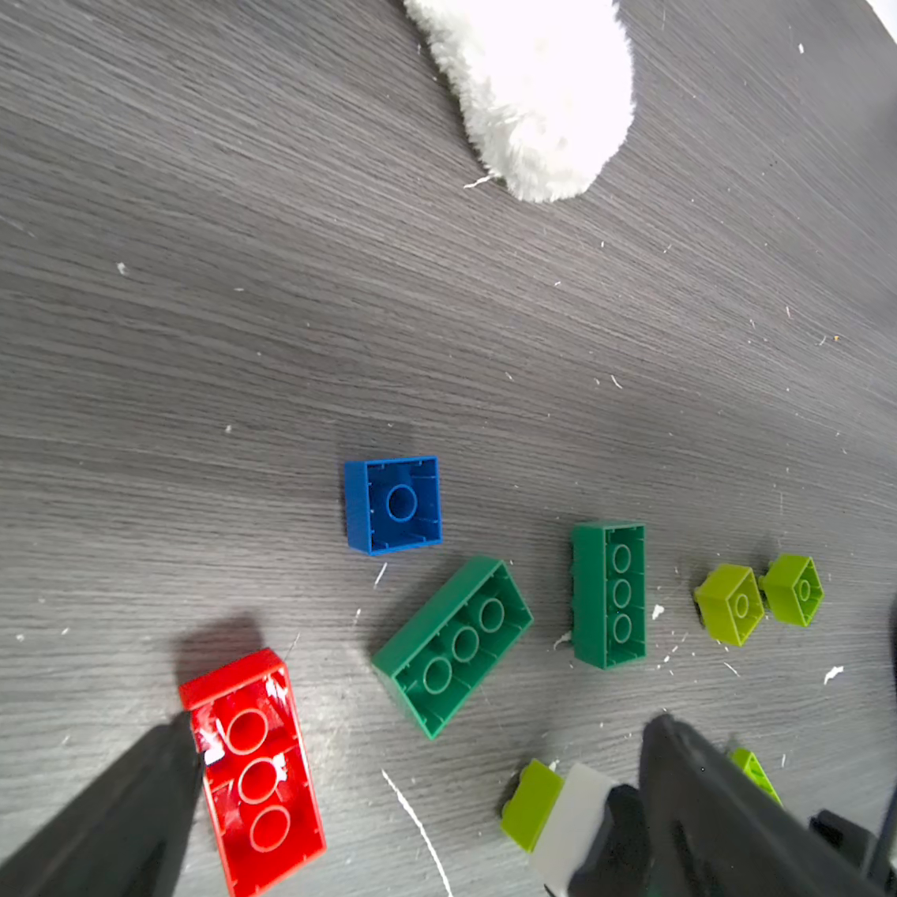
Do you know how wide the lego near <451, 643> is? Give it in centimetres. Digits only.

4

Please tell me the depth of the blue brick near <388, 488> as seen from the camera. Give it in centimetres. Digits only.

19

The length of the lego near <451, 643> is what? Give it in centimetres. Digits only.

6

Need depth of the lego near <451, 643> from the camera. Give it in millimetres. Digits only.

207

